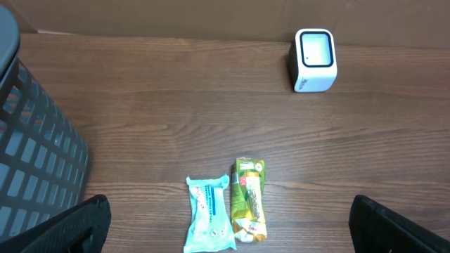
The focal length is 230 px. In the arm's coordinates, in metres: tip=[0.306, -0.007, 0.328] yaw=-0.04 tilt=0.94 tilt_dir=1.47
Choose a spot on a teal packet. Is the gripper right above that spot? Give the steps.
Teal packet: at (209, 238)
Going straight down, the gripper lands at: (209, 235)
Error right in the picture ~ 0.000 m
Error up in the picture ~ -0.004 m
Picture right, in the arm's axes = (cos(yaw), sin(yaw)) = (cos(-0.04), sin(-0.04)) = (0.999, -0.040)
Picture up, in the arm's axes = (-sin(yaw), cos(yaw)) = (0.040, 0.999)
Move = error right * picture right + error up * picture up = 0.000 * (0.999, -0.040) + (-0.004) * (0.040, 0.999) = (0.000, -0.004) m
Goal = tip + move = (0.306, -0.007) + (0.000, -0.004) = (0.306, -0.011) m
Length of the move = sqrt(0.000**2 + (-0.004)**2) = 0.004 m
Lined up (within 0.02 m)? 0.004 < 0.02, so yes
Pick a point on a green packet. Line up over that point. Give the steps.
Green packet: at (249, 168)
Going straight down, the gripper lands at: (209, 235)
Error right in the picture ~ 0.064 m
Error up in the picture ~ 0.108 m
Picture right, in the arm's axes = (cos(yaw), sin(yaw)) = (cos(-0.04), sin(-0.04)) = (0.999, -0.040)
Picture up, in the arm's axes = (-sin(yaw), cos(yaw)) = (0.040, 0.999)
Move = error right * picture right + error up * picture up = 0.064 * (0.999, -0.040) + 0.108 * (0.040, 0.999) = (0.068, 0.105) m
Goal = tip + move = (0.306, -0.007) + (0.068, 0.105) = (0.374, 0.098) m
Length of the move = sqrt(0.068**2 + 0.105**2) = 0.125 m
Lined up before the move (within 0.02 m)? 0.125 >= 0.02, so no
